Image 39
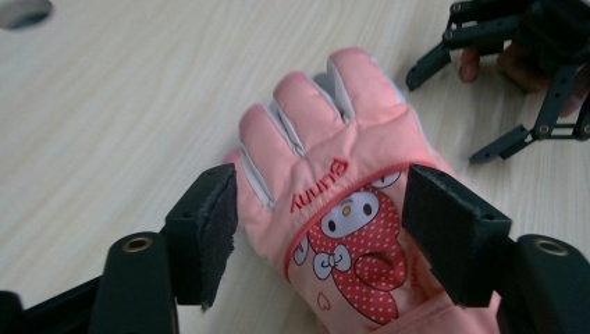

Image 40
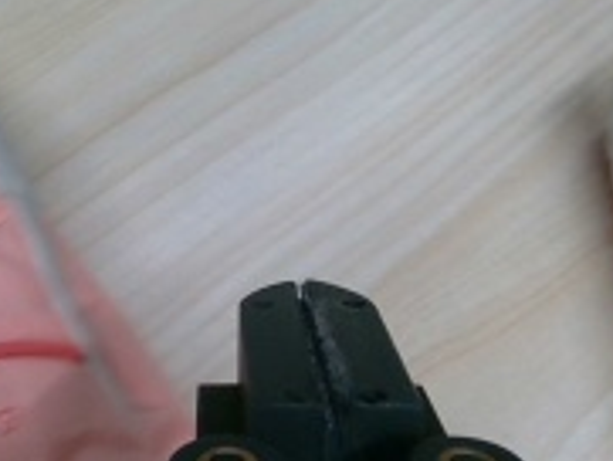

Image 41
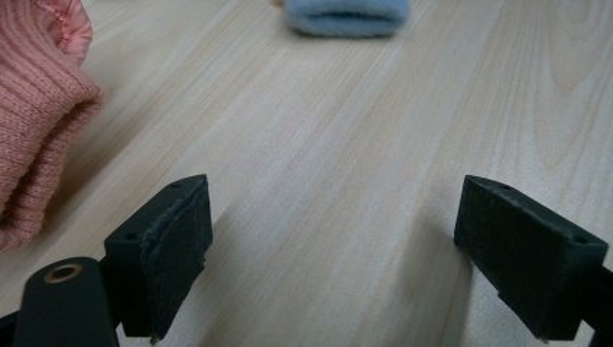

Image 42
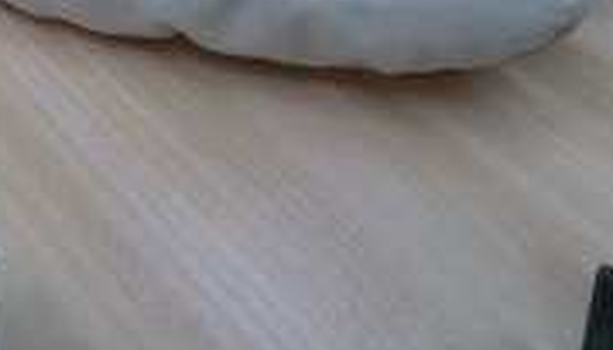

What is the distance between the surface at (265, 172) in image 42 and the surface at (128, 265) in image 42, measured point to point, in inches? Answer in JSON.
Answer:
{"estimate_in": 1.1}
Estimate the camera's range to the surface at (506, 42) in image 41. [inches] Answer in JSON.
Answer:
{"estimate_in": 5.9}
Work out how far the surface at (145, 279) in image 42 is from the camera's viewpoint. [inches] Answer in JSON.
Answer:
{"estimate_in": 4.4}
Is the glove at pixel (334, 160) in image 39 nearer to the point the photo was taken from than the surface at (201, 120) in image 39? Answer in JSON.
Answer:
{"estimate": true}
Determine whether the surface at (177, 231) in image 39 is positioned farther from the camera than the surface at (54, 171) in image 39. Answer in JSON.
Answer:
{"estimate": false}
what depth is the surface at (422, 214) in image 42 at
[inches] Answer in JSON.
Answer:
{"estimate_in": 4.9}
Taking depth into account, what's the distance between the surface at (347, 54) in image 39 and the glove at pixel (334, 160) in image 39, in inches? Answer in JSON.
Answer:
{"estimate_in": 2.7}
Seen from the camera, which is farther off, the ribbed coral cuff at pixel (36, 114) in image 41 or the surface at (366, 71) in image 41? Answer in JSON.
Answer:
{"estimate": "surface at (366, 71) in image 41"}
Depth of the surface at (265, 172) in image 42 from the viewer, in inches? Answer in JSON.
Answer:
{"estimate_in": 4.9}
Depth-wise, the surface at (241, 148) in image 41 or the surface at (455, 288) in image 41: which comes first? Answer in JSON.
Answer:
{"estimate": "surface at (455, 288) in image 41"}
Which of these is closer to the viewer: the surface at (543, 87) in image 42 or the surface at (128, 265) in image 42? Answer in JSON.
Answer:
{"estimate": "surface at (128, 265) in image 42"}
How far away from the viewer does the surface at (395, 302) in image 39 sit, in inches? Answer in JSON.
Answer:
{"estimate_in": 4.6}
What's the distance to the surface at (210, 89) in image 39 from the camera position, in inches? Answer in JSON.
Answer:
{"estimate_in": 10.1}
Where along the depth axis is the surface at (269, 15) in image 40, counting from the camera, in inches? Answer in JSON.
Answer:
{"estimate_in": 8.9}
